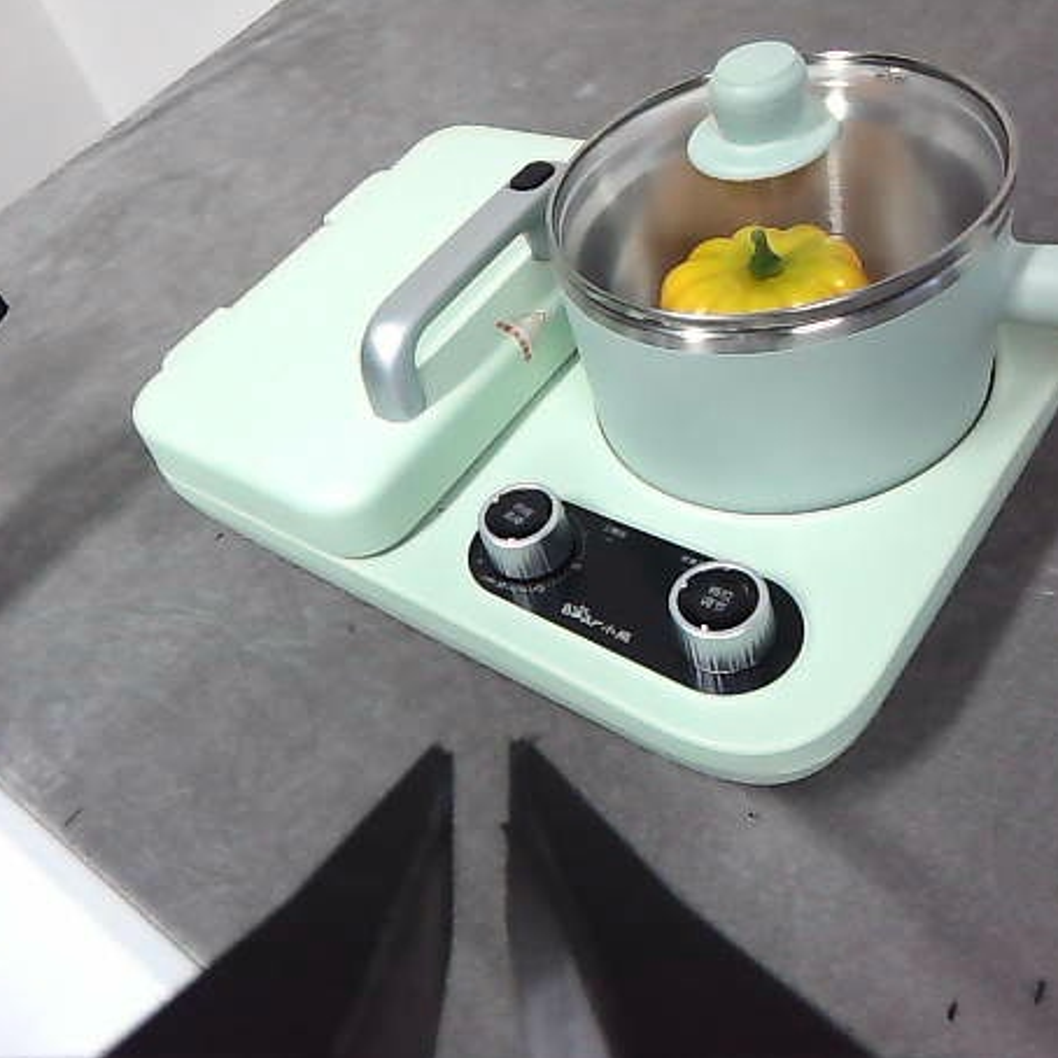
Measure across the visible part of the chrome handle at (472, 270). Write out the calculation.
Real size ≈ 12.9 cm
Endpoints: (369, 394), (561, 166)
Apparent size = sqrt((561 - 369)^2 + (394 - 166)^2) = 298 px
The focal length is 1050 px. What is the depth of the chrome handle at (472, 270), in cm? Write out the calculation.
Depth = focal length * real size / apparent size = 1050 * 12.9 / 298 = 45.5 cm
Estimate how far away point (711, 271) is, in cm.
40.4
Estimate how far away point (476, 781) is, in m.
0.411
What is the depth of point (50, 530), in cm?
58.9
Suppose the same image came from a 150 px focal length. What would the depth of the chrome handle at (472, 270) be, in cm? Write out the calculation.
Depth = focal length * real size / apparent size = 150 * 12.9 / 298 = 6.5 cm
